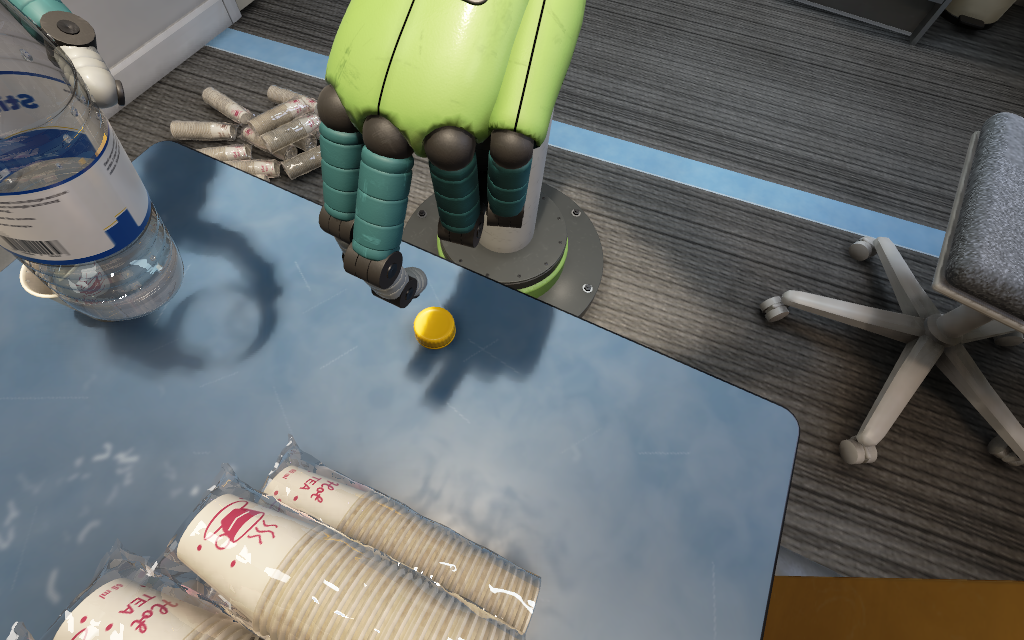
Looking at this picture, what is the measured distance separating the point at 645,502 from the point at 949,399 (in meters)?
1.331

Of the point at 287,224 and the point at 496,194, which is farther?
the point at 287,224

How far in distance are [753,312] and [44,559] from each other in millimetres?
1367

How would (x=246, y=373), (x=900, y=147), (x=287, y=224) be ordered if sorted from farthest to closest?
(x=900, y=147), (x=287, y=224), (x=246, y=373)

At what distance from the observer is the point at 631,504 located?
0.323 meters

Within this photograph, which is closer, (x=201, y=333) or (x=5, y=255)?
(x=201, y=333)

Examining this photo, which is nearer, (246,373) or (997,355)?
(246,373)

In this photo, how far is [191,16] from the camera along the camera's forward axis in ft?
5.141

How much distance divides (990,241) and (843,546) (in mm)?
662

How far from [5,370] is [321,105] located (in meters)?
0.362

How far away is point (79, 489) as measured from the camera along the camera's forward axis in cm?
30.7

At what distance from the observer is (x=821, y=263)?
137.1cm

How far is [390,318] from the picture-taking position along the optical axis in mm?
376

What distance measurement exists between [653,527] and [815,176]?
1.608 metres

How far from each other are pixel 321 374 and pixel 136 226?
15.3 cm

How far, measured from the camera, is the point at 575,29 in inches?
6.04

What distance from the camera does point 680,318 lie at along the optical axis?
1.260 m

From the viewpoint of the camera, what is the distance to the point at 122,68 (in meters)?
1.442

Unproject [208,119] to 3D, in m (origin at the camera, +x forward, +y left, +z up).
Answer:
(1.487, 0.938, 0.620)

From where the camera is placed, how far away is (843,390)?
1.193 metres

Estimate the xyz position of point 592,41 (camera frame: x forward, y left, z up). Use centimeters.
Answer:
(178.5, -29.9, 103.4)

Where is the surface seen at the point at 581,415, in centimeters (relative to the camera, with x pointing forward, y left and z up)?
(34.9, -5.0, -6.9)

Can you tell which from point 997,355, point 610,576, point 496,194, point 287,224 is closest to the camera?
point 496,194
